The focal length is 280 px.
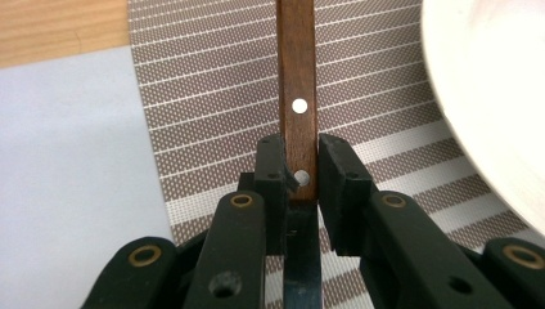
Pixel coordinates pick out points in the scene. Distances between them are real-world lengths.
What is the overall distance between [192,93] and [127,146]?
4.2cm

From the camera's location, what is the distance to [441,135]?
154 millimetres

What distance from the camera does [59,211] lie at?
128mm

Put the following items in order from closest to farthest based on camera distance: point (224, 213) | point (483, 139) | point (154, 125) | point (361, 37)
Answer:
point (224, 213)
point (483, 139)
point (154, 125)
point (361, 37)

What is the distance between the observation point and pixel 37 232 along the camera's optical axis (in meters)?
0.125

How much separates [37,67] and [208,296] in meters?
0.169

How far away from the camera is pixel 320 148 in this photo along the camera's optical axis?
96 millimetres

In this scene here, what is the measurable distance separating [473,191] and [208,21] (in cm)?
17.5

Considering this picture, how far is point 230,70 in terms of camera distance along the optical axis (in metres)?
0.156

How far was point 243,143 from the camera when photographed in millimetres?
144

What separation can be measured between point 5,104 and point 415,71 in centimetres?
22.3

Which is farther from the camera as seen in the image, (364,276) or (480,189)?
(480,189)

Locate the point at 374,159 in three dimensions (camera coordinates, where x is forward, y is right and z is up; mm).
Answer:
(147, 54, -2)

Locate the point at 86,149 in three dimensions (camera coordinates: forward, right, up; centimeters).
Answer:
(13.7, -9.2, 0.2)

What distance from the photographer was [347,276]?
0.130m

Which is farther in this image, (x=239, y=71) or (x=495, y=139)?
(x=239, y=71)

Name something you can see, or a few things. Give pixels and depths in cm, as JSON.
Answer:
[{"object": "knife", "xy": [297, 97], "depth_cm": 9.9}, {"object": "striped placemat", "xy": [212, 102], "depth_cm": 14.9}, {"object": "white plate", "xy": [495, 97], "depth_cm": 15.4}]

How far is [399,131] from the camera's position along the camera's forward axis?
0.153 meters
